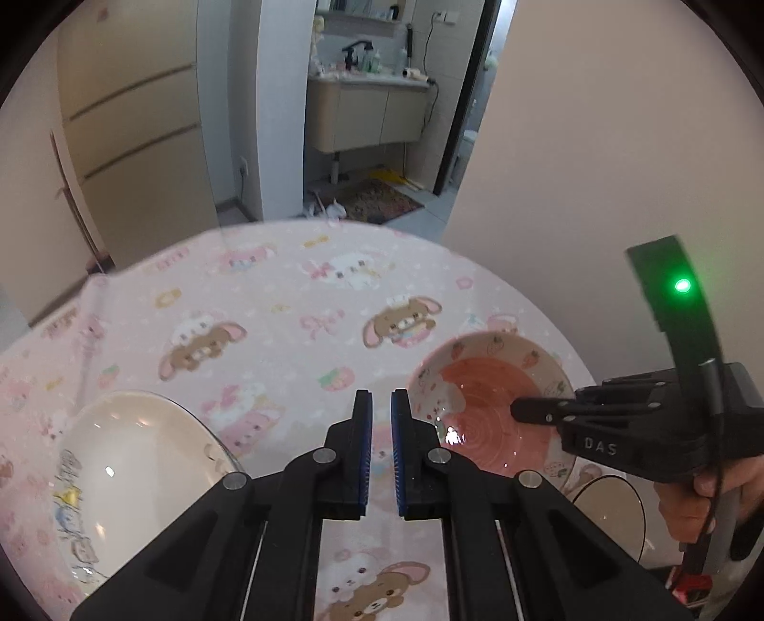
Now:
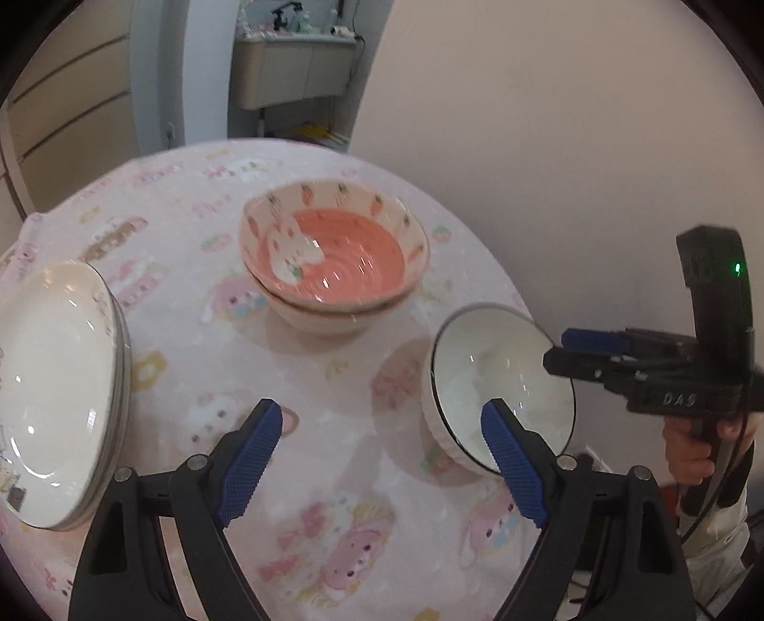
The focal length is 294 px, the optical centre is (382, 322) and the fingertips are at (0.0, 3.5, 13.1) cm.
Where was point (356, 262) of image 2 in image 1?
[498, 408]
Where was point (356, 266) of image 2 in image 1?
[497, 412]
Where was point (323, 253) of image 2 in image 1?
[465, 399]
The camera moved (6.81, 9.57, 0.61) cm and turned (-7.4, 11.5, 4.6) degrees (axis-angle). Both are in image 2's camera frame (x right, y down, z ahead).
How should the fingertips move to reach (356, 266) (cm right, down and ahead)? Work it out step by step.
In image 1: (497, 412)
Lens distortion: too large to triangulate
Depth ≈ 22.9 cm
Right of the camera = (x - centre x) · depth / focal length = (356 - 382) · 22.9 / 294 = -2.0 cm
Down from the camera = (y - centre y) · depth / focal length = (266 - 322) · 22.9 / 294 = -4.4 cm
Offset = (right, down, depth) - fingertips = (-2.0, -4.4, 22.9) - (0.0, 3.5, 13.1) = (-2.0, -7.9, 9.8) cm
Between the fingers? no
